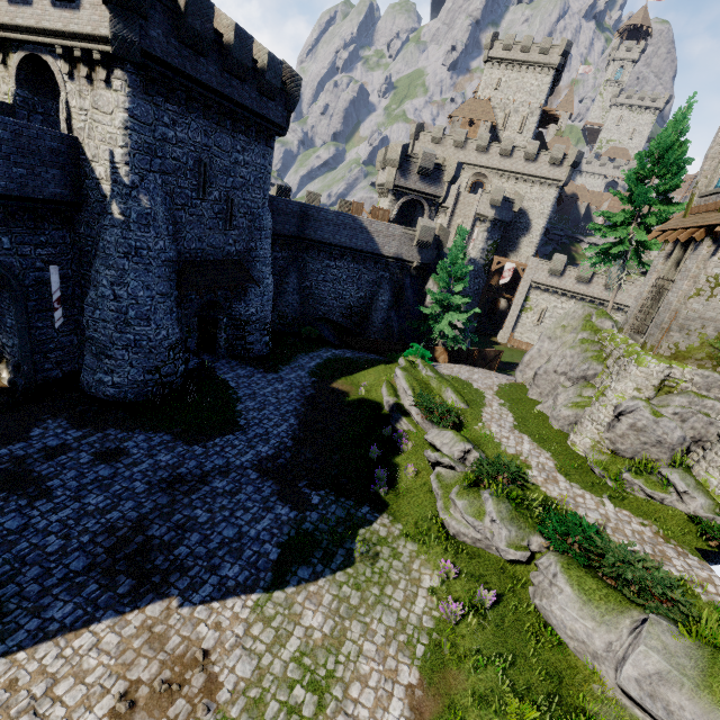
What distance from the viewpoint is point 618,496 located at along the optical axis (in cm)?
1412

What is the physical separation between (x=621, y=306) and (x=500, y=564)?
40.1 metres

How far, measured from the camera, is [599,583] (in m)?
10.1

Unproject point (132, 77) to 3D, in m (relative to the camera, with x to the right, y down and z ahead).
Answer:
(-8.61, -10.69, 13.60)

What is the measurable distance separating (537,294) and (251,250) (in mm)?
35246

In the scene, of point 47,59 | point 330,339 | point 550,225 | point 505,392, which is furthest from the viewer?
point 550,225

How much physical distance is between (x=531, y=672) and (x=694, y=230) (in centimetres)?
1886

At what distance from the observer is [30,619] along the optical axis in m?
8.51

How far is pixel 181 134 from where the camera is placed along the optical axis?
16156 millimetres

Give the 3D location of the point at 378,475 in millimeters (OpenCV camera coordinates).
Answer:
(825, 5122, 15992)

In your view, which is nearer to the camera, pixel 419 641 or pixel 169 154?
pixel 419 641

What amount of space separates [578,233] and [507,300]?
4022 centimetres

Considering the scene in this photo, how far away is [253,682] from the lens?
8.22m

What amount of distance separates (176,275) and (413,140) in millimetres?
43349

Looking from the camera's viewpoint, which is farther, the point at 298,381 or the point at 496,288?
the point at 496,288

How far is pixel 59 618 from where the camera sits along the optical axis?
860cm

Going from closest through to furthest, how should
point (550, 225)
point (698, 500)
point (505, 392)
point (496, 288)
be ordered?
point (698, 500) < point (505, 392) < point (496, 288) < point (550, 225)

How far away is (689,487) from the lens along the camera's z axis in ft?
42.6

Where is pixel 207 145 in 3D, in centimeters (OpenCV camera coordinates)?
(-746, -1048, 1761)

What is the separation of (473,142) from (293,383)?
1672 inches

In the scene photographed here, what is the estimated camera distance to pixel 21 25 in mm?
13781

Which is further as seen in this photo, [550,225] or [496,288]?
[550,225]

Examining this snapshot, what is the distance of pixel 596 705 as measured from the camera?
8.66 meters
